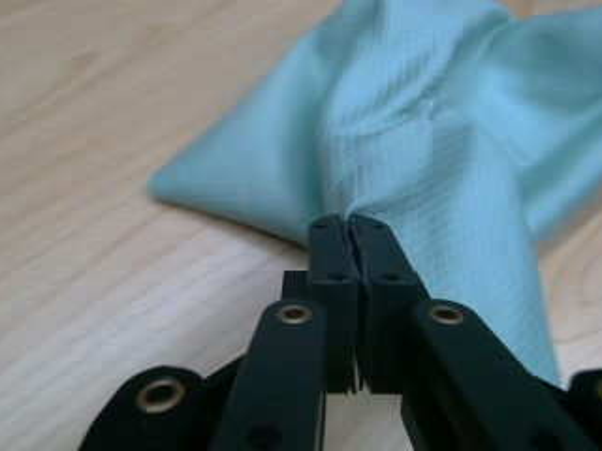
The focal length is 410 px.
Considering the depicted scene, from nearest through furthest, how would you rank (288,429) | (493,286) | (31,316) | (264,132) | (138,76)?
(288,429)
(493,286)
(31,316)
(264,132)
(138,76)

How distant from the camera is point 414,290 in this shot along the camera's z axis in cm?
7.6

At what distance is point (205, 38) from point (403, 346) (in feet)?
0.617

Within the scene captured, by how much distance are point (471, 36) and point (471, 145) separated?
0.073m

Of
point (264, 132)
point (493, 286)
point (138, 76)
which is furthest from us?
point (138, 76)

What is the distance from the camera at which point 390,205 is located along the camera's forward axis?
0.408 ft

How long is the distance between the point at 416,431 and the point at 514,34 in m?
0.185

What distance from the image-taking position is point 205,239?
15.3cm

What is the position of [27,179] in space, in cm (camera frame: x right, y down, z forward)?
(-10.8, -1.8, 16.1)

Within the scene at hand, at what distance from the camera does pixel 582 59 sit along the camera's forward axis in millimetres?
176

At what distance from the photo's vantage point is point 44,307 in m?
0.138

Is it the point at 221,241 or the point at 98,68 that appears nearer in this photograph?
the point at 221,241

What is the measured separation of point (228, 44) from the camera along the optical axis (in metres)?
0.205

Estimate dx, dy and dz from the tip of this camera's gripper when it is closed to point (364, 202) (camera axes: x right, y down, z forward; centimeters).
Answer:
(0.8, -1.5, 0.9)

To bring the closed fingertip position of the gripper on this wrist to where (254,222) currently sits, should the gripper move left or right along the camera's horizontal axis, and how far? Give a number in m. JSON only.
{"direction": "left", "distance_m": 0.027}

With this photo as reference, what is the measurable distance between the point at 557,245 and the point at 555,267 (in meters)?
0.010

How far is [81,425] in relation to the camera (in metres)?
0.122

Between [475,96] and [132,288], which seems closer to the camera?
[132,288]

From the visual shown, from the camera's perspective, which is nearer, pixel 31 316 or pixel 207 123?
pixel 31 316

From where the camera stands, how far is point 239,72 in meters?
0.196

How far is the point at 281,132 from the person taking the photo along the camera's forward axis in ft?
0.535

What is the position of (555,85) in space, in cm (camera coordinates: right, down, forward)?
(11.5, -6.3, 18.1)

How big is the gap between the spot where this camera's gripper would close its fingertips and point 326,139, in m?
0.044

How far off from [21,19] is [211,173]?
14.6 centimetres

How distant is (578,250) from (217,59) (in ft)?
0.594

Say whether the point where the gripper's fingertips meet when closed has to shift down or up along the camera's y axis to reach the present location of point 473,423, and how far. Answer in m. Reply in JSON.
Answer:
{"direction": "down", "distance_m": 0.017}

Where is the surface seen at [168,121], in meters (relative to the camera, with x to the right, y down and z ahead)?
(-0.058, -0.046, 0.180)
